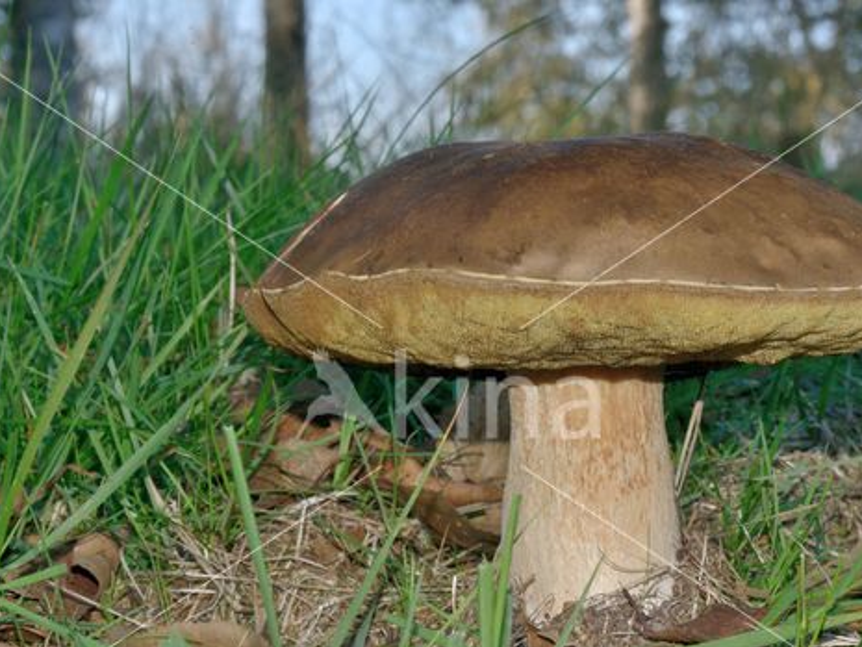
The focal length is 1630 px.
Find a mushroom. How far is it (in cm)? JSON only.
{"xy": [588, 312], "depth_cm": 36.7}
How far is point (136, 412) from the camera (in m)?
0.456
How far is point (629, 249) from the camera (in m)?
0.366
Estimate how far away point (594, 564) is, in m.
0.445
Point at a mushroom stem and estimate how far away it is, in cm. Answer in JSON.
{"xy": [590, 484], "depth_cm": 44.6}
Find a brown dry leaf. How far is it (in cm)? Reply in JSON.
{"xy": [653, 636], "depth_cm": 41.8}
